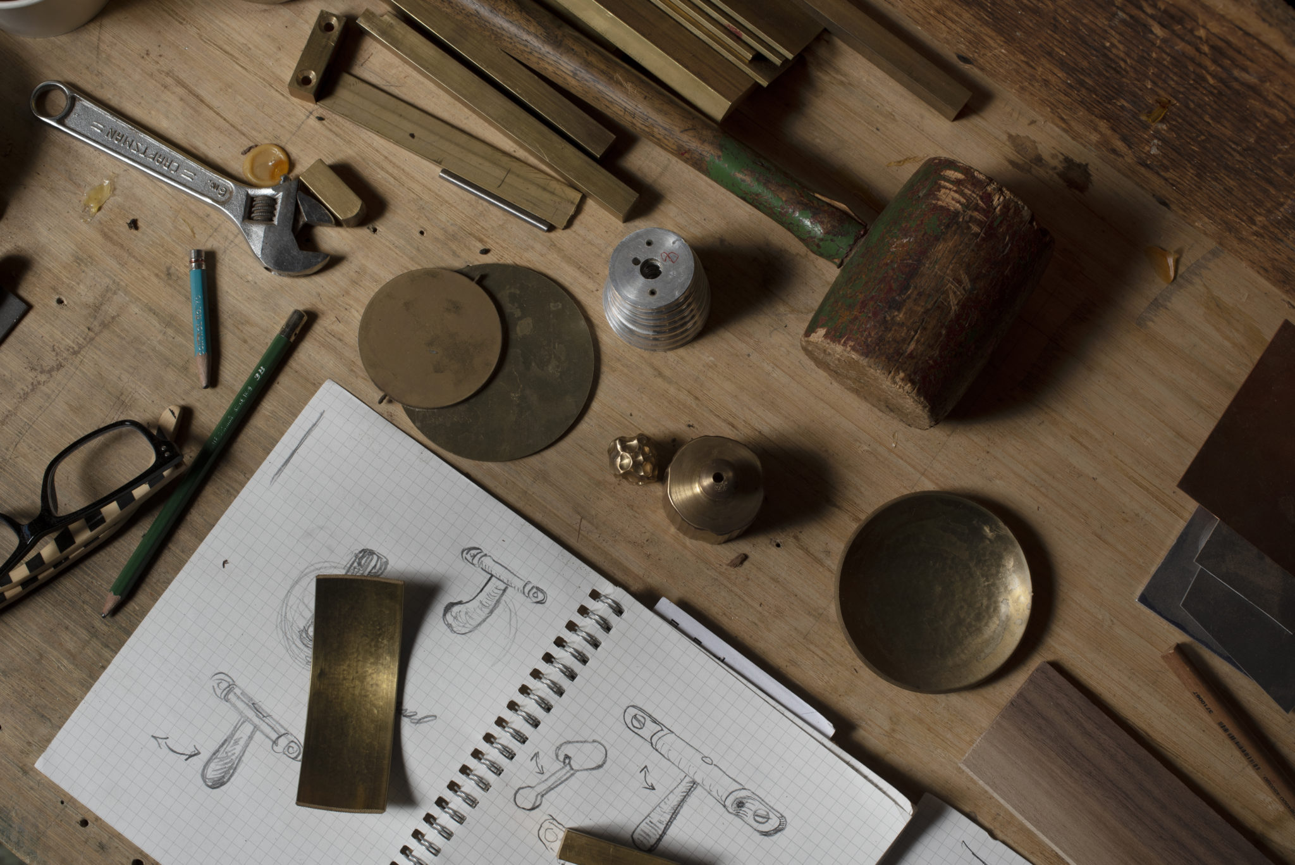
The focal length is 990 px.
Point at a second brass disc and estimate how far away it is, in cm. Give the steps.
Position in the image: (932, 593)
Endpoints: (914, 494), (953, 689)
Size in pixels = √((953 − 914)² + (689 − 494)²) = 199 px
Real size ≈ 9.1 cm
Depth = focal length × real size / size in pixels = 990 × 9.1 / 199 = 45.3 cm
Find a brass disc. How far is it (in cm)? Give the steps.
Position in the image: (522, 371)
Endpoints: (483, 459), (558, 285)
Size in pixels = √((558 − 483)² + (459 − 285)²) = 189 px
Real size ≈ 8.8 cm
Depth = focal length × real size / size in pixels = 990 × 8.8 / 189 = 46.1 cm
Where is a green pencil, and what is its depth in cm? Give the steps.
Position in the image: (202, 463)
Endpoints: (104, 616), (303, 312)
Size in pixels = √((303 − 104)² + (616 − 312)²) = 363 px
Real size ≈ 16.8 cm
Depth = focal length × real size / size in pixels = 990 × 16.8 / 363 = 45.8 cm
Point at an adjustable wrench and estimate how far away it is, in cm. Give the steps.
Position in the image: (200, 180)
Endpoints: (34, 90), (327, 253)
Size in pixels = √((327 − 34)² + (253 − 90)²) = 335 px
Real size ≈ 15.7 cm
Depth = focal length × real size / size in pixels = 990 × 15.7 / 335 = 46.4 cm
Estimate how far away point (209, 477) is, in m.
0.46
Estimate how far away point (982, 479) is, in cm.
45.7
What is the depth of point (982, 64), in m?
0.47
